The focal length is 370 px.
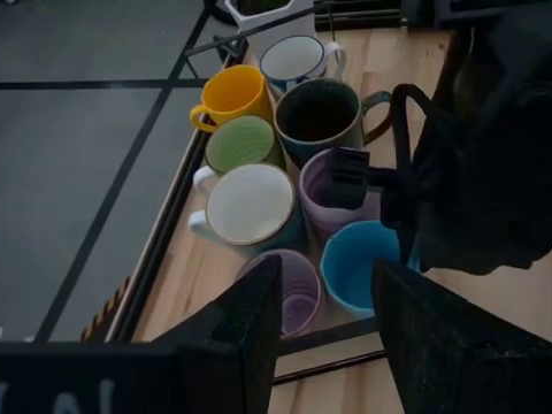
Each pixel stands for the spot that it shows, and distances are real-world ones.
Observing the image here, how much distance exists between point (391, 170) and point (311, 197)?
12.3cm

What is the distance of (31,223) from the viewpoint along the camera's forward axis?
74.41 inches

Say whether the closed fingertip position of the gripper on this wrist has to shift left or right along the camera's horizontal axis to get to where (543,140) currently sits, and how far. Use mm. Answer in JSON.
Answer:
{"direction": "right", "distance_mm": 86}

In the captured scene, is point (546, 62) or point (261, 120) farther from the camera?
point (261, 120)

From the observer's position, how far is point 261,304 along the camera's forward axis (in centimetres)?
7.3

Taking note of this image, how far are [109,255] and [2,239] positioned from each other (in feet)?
2.13

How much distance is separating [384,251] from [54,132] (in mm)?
2364

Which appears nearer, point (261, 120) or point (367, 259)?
point (367, 259)

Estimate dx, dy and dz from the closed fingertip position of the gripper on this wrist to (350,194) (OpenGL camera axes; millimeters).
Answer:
(35, 28, -148)

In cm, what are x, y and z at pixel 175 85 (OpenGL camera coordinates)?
(-57.1, 69.2, -216.4)

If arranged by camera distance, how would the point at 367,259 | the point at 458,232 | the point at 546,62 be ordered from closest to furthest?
the point at 546,62 → the point at 458,232 → the point at 367,259

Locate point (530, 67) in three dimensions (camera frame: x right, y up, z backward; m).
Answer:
(0.091, 0.050, -0.126)

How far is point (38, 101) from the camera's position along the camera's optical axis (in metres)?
2.42

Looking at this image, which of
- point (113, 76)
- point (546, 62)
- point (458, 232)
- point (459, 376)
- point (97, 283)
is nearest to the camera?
point (459, 376)

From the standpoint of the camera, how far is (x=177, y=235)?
1.872 ft

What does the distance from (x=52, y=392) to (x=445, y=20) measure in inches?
7.61

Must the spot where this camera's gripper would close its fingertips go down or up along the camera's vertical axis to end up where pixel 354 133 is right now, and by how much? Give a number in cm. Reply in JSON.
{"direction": "up", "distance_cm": 9.9}

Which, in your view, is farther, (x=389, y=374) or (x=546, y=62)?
(x=389, y=374)

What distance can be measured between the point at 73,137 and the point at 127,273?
1.01m

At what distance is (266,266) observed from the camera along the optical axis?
0.10m

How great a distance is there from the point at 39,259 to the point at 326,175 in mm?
1885

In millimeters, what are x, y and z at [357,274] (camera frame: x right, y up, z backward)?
(82, -68, -372)

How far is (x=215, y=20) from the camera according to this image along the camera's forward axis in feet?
7.91

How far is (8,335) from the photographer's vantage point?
1595 millimetres

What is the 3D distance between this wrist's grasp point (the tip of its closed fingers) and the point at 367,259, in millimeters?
275

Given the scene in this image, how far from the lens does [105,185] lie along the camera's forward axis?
1892mm

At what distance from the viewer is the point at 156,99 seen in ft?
7.03
